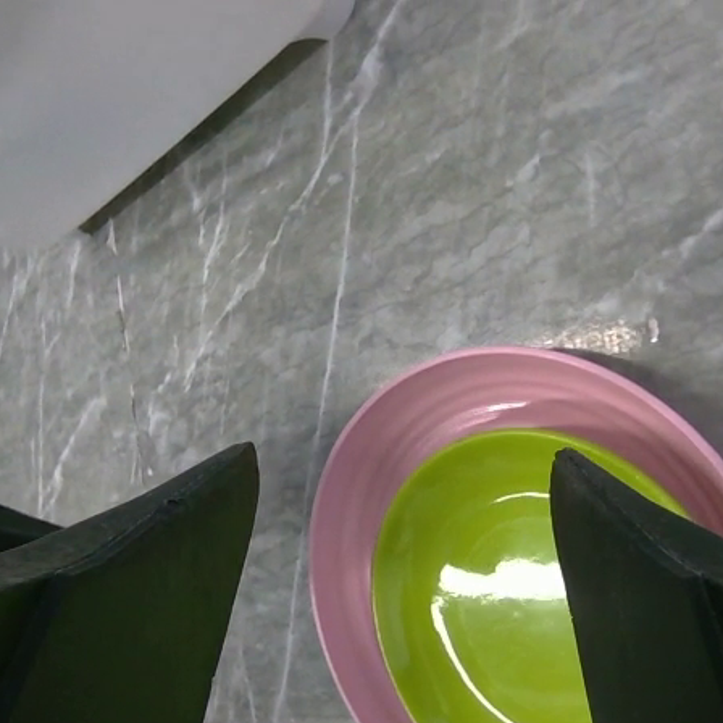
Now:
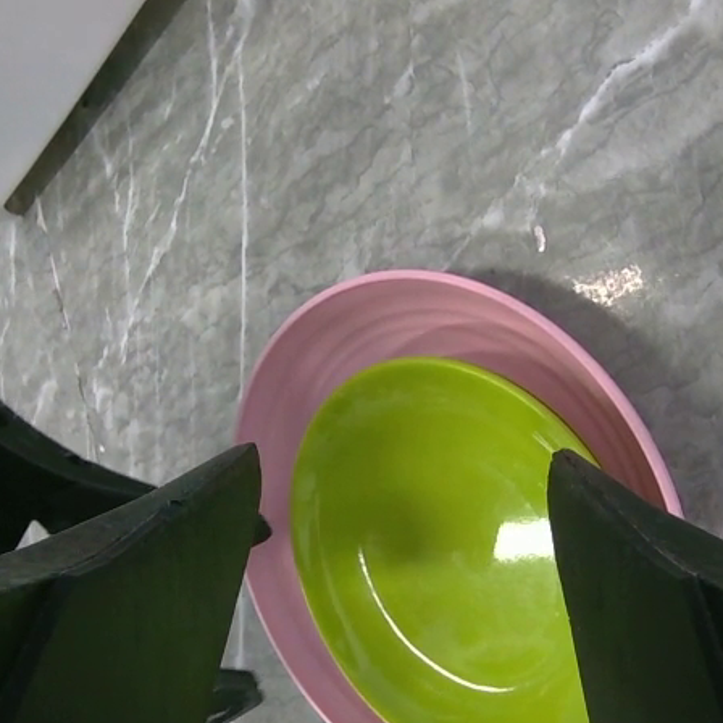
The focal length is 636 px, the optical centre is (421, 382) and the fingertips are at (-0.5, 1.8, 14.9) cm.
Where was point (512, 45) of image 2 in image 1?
[642, 154]
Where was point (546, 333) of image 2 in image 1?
[657, 413]
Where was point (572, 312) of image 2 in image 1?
[680, 401]
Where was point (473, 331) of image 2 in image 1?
[578, 407]
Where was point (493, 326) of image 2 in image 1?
[598, 404]
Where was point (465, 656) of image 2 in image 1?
[539, 712]
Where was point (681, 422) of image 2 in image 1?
out of view
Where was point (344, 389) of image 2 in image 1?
[440, 450]
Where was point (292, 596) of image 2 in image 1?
[360, 640]
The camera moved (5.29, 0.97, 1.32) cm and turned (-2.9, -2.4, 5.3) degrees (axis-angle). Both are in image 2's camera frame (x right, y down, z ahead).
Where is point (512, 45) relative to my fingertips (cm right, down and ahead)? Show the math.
Same point in image 1: (642, 154)
Lens distortion: small
With the camera's turn undone = (642, 154) rotated by (2.9, 2.4, -5.3) degrees = (653, 92)
Parallax in x = 653 − 512 = 141 px
Pixels from centre = 653 − 421 = 232 px
Depth = (focal length × move right − pixels from centre × move ahead) / parallax = (636 × 5.29 − 232 × 1.32) / 141 = (3364.44 − 306.24) / 141 = 3058.2 / 141 = 21.7 cm
Right of the camera = (x − centre x) × depth / focal length = (512 − 421) × 21.7 / 636 = 3.1 cm
Down from the camera = (y − centre y) × depth / focal length = (45 − 382) × 21.7 / 636 = -11.5 cm
Offset = (right, down, depth) − fingertips = (3.1, -11.5, 21.7) − (-0.5, 1.8, 14.9) = (3.6, -13.3, 6.8) cm
Between the fingers? no
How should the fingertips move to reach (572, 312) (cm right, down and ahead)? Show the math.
Same point in image 1: (680, 401)
Lens distortion: small
With the camera's turn undone = (680, 401) rotated by (2.9, 2.4, -5.3) degrees = (711, 343)
Parallax in x = 711 − 572 = 139 px
Pixels from centre = 711 − 421 = 290 px
Depth = (focal length × move right − pixels from centre × move ahead) / parallax = (636 × 5.29 − 290 × 1.32) / 139 = (3364.44 − 382.8) / 139 = 2981.64 / 139 = 21.5 cm
Right of the camera = (x − centre x) × depth / focal length = (572 − 421) × 21.5 / 636 = 5.1 cm
Down from the camera = (y − centre y) × depth / focal length = (312 − 382) × 21.5 / 636 = -2.4 cm
Offset = (right, down, depth) − fingertips = (5.1, -2.4, 21.5) − (-0.5, 1.8, 14.9) = (5.6, -4.2, 6.6) cm
Between the fingers? no
